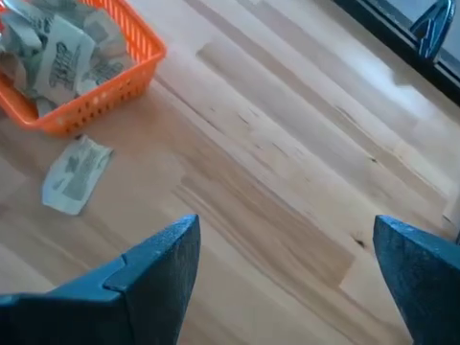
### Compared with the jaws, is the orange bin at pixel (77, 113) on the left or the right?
Looks like left.

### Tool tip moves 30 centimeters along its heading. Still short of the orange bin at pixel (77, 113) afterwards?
no

